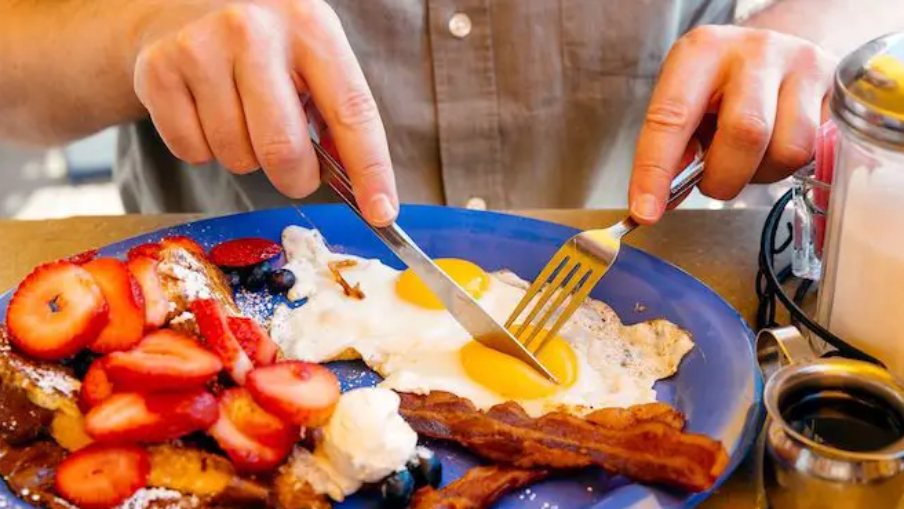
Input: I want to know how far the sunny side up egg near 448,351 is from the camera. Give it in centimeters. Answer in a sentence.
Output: The camera is 59.6 centimetres from the sunny side up egg near 448,351.
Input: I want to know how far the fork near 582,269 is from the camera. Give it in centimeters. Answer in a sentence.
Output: The camera is 59.6 centimetres from the fork near 582,269.
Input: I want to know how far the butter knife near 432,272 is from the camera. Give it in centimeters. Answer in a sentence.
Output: The camera is 58.9 centimetres from the butter knife near 432,272.
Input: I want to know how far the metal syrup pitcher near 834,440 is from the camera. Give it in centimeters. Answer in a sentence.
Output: The camera is 50.9 centimetres from the metal syrup pitcher near 834,440.
